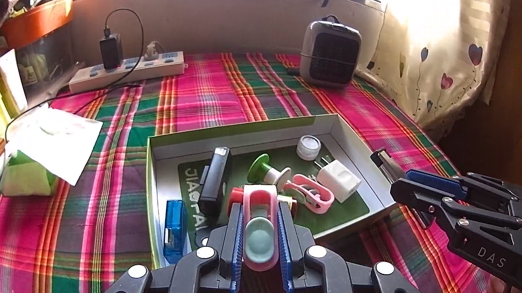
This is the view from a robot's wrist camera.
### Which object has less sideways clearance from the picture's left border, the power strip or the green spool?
The power strip.

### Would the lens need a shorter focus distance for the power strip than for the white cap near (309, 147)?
No.

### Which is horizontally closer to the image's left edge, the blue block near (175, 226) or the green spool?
The blue block.

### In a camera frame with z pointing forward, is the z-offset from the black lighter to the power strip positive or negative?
Positive.

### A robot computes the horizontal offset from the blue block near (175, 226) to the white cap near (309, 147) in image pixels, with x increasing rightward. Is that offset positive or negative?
Positive.

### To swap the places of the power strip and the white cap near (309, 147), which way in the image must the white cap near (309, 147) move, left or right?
Left.

